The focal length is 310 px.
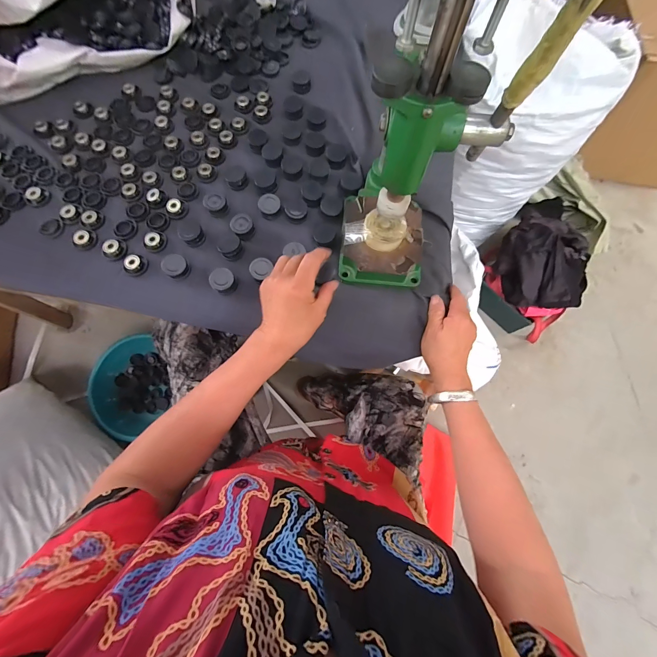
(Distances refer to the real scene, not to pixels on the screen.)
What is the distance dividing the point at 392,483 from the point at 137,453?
0.321 m

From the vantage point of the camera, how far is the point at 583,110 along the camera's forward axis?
0.599 meters

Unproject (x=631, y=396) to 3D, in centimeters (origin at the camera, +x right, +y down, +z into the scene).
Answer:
(87.9, 19.6, 90.3)

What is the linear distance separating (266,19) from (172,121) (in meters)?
0.295

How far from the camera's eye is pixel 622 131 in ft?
3.336

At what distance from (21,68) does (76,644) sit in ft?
2.455

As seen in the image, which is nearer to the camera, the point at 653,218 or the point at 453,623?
the point at 453,623

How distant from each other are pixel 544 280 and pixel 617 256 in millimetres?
493

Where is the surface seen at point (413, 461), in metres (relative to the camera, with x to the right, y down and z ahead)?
(0.124, 0.195, 0.457)

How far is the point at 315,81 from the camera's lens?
57.7cm

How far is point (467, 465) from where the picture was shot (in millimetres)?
363

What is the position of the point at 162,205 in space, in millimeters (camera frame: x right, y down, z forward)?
(-257, -191, 483)

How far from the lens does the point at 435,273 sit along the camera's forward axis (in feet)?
1.491

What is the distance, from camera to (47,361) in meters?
0.871

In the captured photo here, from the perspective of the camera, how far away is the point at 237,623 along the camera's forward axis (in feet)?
0.580

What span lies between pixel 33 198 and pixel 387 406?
62.3 centimetres

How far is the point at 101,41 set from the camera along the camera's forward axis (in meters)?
0.559

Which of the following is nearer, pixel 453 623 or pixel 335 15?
pixel 453 623

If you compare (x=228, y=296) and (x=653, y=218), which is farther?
(x=653, y=218)

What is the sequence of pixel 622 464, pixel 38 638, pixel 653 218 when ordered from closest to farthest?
pixel 38 638 < pixel 622 464 < pixel 653 218

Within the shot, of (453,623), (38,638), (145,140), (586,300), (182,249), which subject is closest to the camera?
(38,638)

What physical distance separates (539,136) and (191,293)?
72.7 centimetres

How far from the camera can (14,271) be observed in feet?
2.138
